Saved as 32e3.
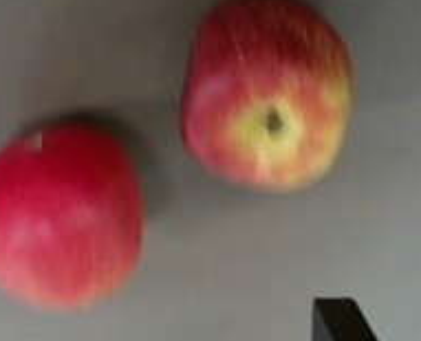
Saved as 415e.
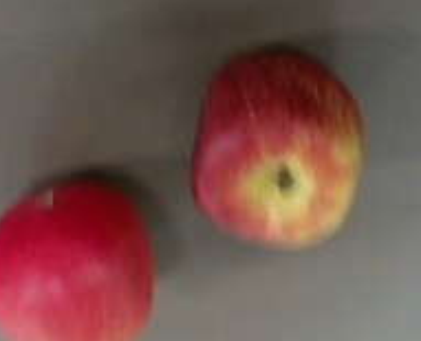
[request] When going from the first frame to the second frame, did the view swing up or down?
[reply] Up.
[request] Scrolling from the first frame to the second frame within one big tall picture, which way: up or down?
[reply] Up.
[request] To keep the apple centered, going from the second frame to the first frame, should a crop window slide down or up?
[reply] Up.
